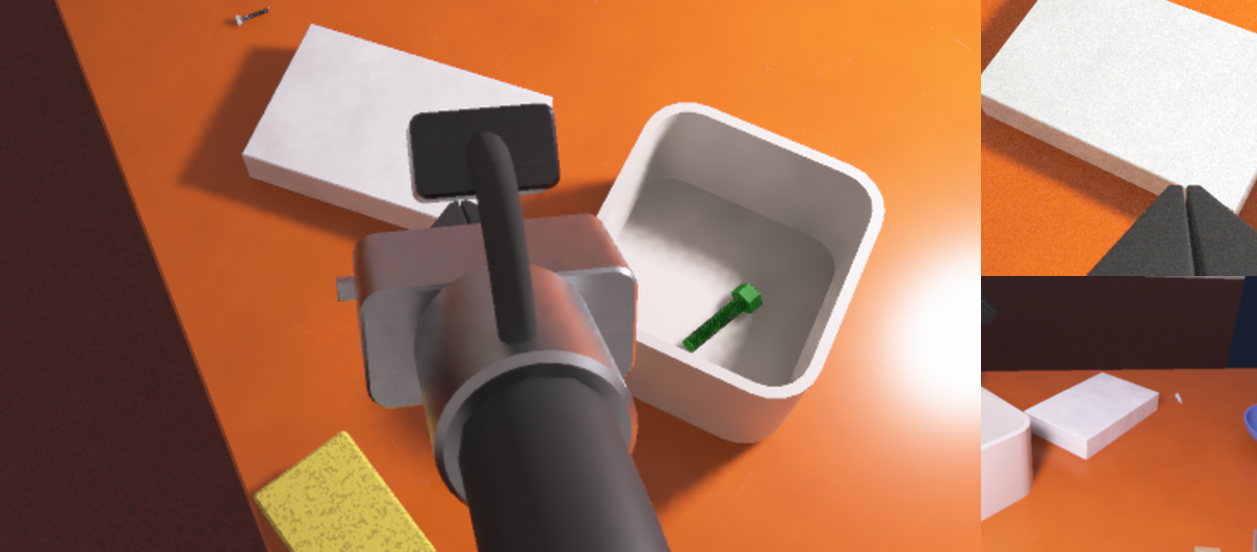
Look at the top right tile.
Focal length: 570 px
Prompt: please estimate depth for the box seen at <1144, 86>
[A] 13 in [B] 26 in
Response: A

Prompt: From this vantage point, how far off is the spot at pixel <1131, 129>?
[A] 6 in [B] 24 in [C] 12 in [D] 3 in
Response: C

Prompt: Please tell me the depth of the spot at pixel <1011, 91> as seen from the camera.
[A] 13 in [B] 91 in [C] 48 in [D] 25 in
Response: A

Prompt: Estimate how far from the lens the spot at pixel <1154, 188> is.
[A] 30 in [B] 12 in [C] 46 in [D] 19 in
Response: B

